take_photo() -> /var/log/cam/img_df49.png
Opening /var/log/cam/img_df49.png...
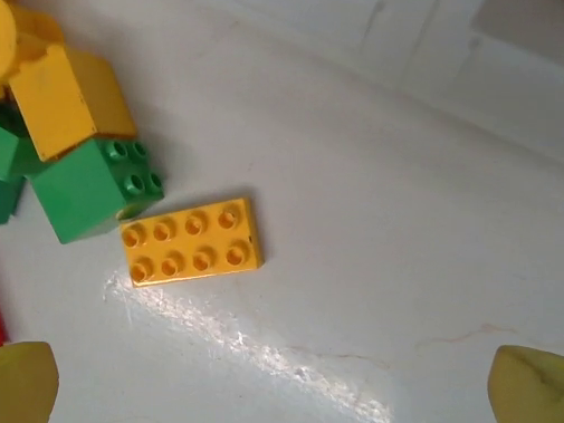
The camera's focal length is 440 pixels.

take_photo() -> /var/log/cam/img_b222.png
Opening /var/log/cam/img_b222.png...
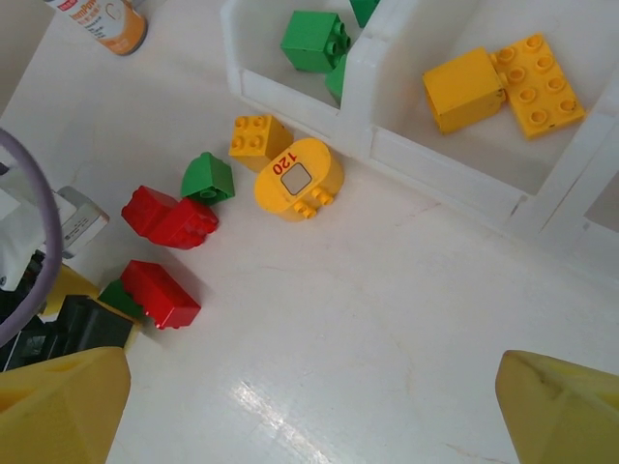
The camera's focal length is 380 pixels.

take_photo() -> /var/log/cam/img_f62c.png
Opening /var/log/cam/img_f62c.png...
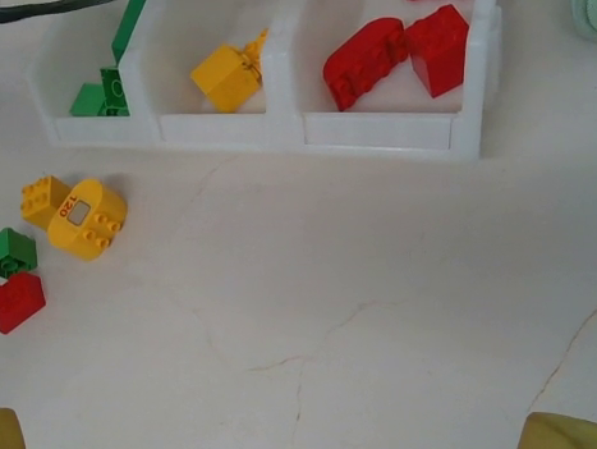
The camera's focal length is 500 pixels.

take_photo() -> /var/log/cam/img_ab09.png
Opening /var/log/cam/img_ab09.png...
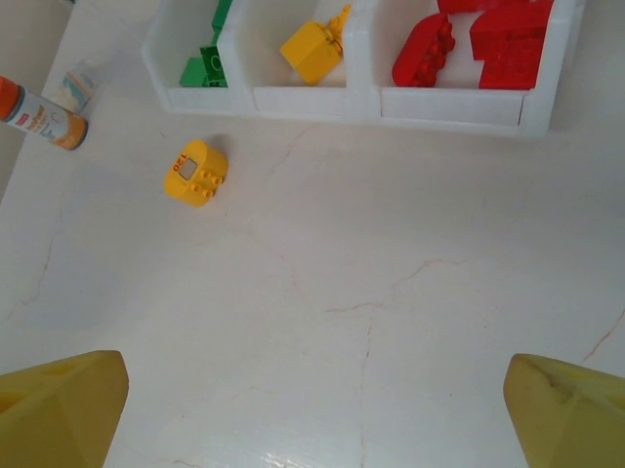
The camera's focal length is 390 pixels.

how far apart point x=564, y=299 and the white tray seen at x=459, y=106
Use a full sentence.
The white tray seen at x=459, y=106 lies at a distance from point x=564, y=299 of about 13.3 centimeters.
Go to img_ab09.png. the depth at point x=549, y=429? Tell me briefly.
Point x=549, y=429 is at a depth of 7.8 centimeters.
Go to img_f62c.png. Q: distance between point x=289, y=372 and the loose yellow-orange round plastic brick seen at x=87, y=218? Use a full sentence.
Measured point to point, point x=289, y=372 and the loose yellow-orange round plastic brick seen at x=87, y=218 are 20.2 centimeters apart.
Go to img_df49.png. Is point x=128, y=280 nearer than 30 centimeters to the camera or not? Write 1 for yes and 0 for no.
1
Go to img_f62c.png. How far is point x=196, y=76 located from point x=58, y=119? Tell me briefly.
The distance from point x=196, y=76 to point x=58, y=119 is 13.6 centimeters.
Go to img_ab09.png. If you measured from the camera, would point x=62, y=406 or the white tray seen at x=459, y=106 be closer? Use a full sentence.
Between point x=62, y=406 and the white tray seen at x=459, y=106, the lens is nearest to point x=62, y=406.
